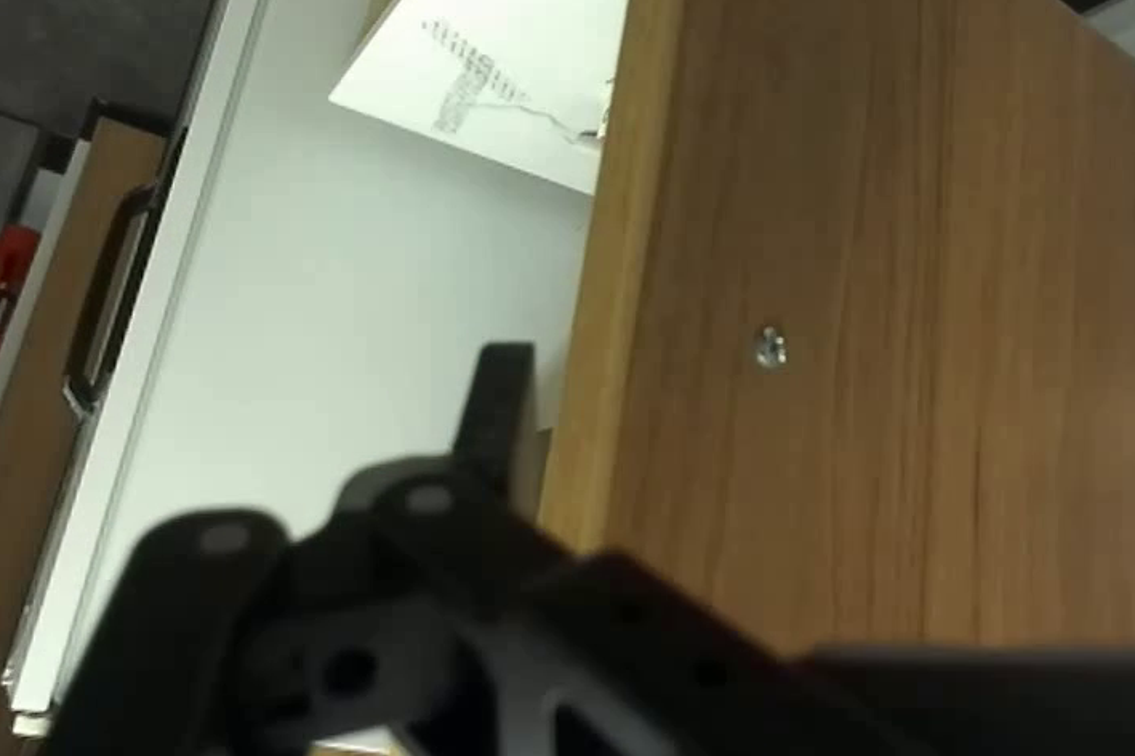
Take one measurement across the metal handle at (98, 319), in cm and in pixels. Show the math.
Real size ≈ 36.6 cm
Edges: (73, 412), (133, 191)
Size in pixels = √((133 - 73)² + (412 - 191)²) = 229 px
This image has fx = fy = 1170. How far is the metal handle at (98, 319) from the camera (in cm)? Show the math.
Depth = focal length × real size / size in pixels = 1170 × 36.6 / 229 = 187.0 cm
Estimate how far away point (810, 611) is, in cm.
23.7
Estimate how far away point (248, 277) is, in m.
1.651
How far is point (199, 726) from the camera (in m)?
0.086
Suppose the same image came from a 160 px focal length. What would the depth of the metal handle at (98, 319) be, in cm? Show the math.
Depth = focal length × real size / size in pixels = 160 × 36.6 / 229 = 25.6 cm
